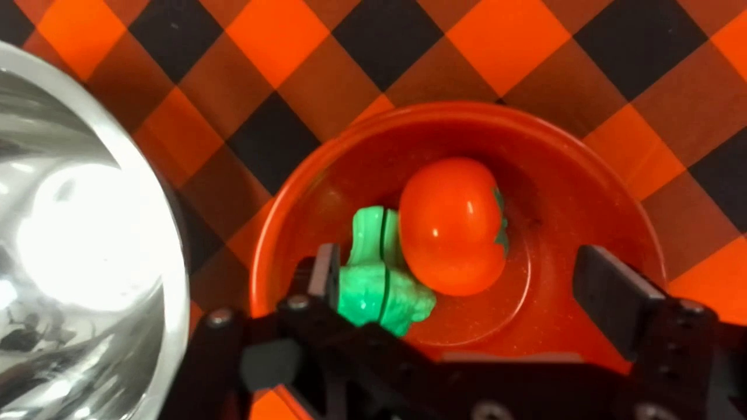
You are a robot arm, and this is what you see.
Drag the shiny silver bowl located at (94, 301) horizontally toward the nearest side edge of the frame. Which of its sides is at the front, left or right? Answer: left
Which way, left or right, should you tell someone standing behind the camera and facing the same way to turn so the shiny silver bowl located at (94, 301) is straight ahead? Answer: left
